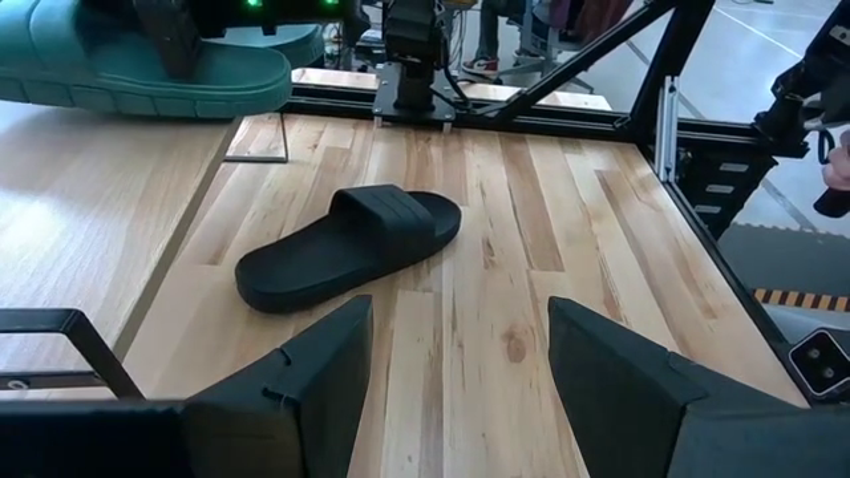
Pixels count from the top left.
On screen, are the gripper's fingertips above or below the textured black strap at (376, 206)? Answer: Below.
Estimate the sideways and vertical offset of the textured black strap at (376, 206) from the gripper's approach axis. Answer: 6.2 centimeters left / 5.7 centimeters down.
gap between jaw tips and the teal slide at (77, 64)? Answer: 29.0 centimeters.
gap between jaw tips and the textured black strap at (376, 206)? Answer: 32.8 centimeters.
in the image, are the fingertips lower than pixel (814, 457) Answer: No.
